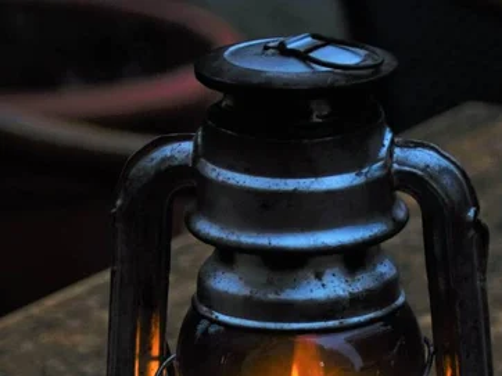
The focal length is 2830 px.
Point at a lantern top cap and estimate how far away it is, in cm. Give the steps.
Location: (294, 65)
Edge pixels: (196, 68), (395, 63)
Apparent size = sqrt((395 - 196)**2 + (68 - 63)**2) = 199 px
Real size ~ 6.2 cm
Distance from the camera = focal length * real size / apparent size = 2830 * 6.2 / 199 = 88.2 cm
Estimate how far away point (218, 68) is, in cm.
88.3
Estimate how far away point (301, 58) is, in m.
0.883
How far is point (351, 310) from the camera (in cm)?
89.7
